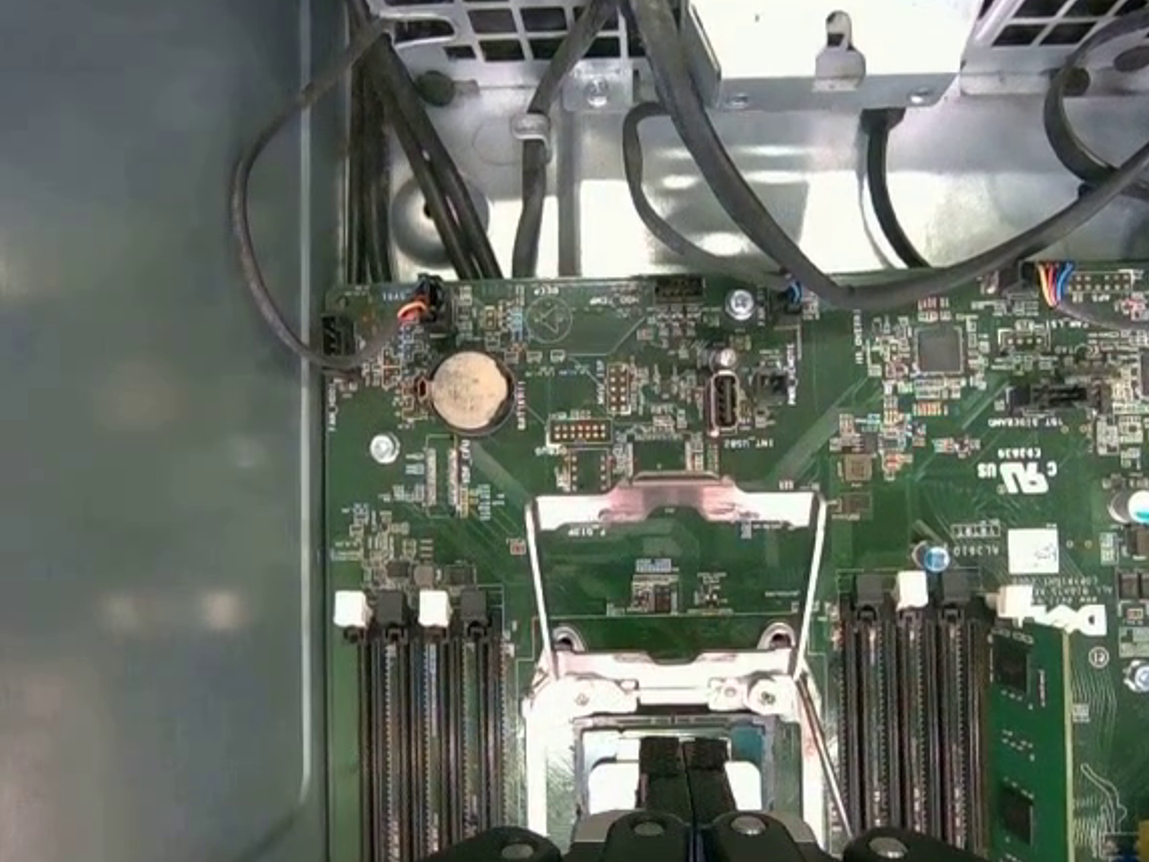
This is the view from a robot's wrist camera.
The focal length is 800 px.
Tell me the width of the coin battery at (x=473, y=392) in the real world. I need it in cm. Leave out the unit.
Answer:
2.3
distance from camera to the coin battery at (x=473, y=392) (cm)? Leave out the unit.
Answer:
20.4
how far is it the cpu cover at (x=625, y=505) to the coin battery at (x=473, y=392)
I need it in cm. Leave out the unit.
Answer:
4.8
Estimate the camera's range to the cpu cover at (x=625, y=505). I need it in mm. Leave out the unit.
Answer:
202
